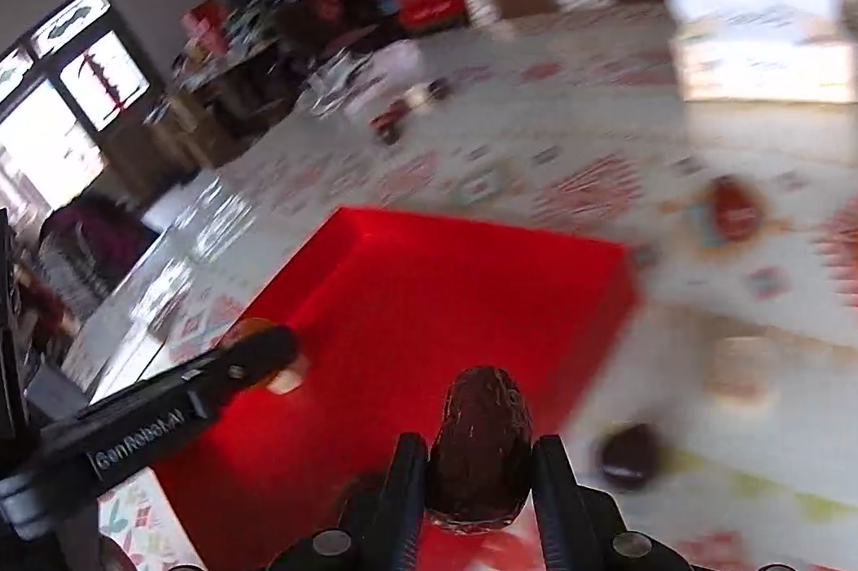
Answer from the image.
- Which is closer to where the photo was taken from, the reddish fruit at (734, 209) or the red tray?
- The reddish fruit
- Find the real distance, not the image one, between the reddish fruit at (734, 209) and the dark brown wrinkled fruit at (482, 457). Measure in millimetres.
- Approximately 189 millimetres
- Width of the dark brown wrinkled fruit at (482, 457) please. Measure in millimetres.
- Approximately 25 millimetres
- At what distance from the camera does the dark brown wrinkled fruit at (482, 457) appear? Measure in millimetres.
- Approximately 115 millimetres
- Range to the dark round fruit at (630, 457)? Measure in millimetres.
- Approximately 172 millimetres
